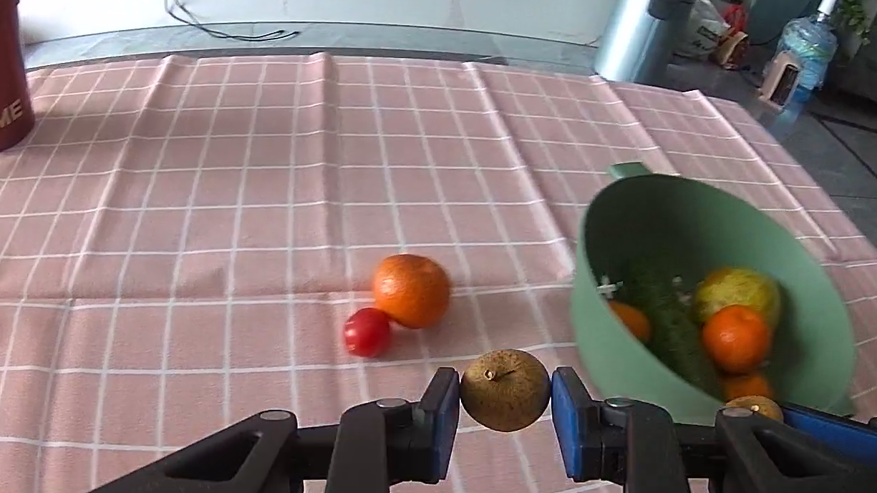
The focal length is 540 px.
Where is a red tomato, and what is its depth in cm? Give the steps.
Position in the image: (366, 333)
Opposite edges: (367, 308), (367, 357)
Span in pixels = 357 − 308 = 49 px
Physical span ≈ 2.7 cm
Distance from the camera = focal length × physical span / span in pixels = 540 × 2.7 / 49 = 29.8 cm
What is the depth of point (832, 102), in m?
2.538
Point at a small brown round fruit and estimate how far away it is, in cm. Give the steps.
Position in the image: (502, 384)
Opposite edges: (505, 350), (505, 431)
Span in pixels = 431 − 350 = 81 px
Physical span ≈ 2.4 cm
Distance from the camera = focal length × physical span / span in pixels = 540 × 2.4 / 81 = 16.0 cm
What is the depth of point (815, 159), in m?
1.795
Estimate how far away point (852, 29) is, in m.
2.168
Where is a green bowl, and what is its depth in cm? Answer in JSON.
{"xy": [693, 226], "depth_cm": 38.1}
